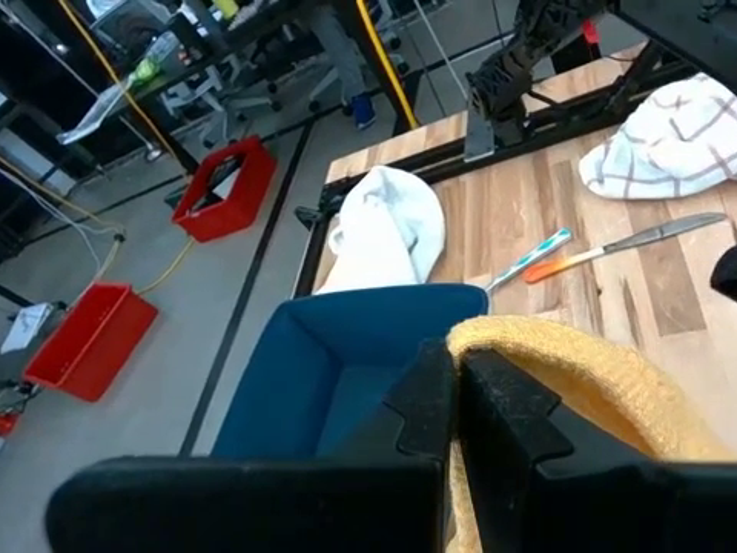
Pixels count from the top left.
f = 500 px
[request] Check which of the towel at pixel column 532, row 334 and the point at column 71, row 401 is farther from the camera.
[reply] the point at column 71, row 401
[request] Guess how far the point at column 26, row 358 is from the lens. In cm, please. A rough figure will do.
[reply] 277cm
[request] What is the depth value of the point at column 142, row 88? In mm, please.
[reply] 2344mm
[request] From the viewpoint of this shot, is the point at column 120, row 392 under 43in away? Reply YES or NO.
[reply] NO
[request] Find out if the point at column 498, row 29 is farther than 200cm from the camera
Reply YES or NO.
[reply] YES
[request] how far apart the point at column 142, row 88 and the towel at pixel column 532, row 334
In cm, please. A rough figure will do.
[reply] 263cm
